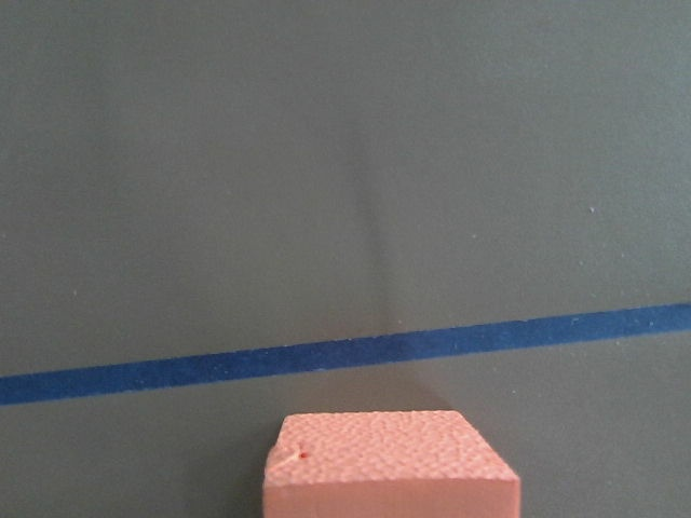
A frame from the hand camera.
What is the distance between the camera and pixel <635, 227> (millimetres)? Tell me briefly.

It's roughly 177mm from the lens.

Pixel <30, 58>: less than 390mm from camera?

Yes

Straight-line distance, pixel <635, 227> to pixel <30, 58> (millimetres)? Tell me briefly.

Around 222mm, point to point.

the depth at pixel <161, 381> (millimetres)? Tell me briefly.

It's about 172mm away.

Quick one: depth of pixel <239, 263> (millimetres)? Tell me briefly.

Around 174mm.

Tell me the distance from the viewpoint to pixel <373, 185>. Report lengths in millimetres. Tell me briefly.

Somewhere near 176mm.

